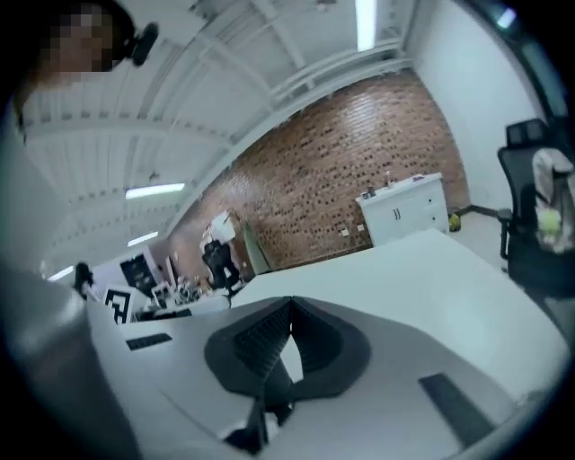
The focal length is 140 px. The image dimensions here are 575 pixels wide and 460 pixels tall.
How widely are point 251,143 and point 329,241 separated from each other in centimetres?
220.4

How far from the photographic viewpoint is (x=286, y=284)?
0.489 meters

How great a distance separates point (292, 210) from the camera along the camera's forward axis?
2255mm

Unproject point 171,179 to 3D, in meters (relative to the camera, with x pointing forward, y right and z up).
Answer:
(2.418, -2.723, 1.190)

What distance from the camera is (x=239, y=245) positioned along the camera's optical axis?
2951mm

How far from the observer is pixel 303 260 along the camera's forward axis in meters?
2.429

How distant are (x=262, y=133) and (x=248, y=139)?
0.324m

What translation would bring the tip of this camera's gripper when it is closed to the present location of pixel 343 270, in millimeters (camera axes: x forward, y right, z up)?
(295, 174, -71)

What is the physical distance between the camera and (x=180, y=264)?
4.835 meters

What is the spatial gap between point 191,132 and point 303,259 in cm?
282.3

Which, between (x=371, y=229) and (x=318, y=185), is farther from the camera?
(x=318, y=185)

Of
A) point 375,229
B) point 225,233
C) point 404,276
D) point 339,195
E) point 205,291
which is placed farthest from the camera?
point 205,291

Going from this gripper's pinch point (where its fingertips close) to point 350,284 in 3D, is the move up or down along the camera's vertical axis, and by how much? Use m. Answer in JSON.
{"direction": "down", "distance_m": 0.087}

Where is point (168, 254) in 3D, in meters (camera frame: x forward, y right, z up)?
(5.245, -5.884, -1.136)

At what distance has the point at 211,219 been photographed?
10.283ft

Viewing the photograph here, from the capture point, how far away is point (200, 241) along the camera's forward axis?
11.818 ft

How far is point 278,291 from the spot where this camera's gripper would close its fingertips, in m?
0.392

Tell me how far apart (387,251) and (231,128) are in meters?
2.925

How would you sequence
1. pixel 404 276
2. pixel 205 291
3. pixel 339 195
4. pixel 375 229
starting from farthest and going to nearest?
pixel 205 291
pixel 339 195
pixel 375 229
pixel 404 276

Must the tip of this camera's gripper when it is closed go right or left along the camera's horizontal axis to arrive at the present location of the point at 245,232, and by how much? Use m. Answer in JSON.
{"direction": "left", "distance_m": 0.740}

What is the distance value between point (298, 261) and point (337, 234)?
2.892 feet

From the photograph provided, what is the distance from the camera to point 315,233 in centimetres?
220.2

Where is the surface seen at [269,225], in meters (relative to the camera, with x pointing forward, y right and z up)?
(2.502, -0.376, 0.114)

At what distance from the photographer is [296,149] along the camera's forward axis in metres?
1.940

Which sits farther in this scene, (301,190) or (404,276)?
(301,190)

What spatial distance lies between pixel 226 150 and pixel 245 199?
115.7 cm

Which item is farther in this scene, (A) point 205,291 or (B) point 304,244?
(A) point 205,291
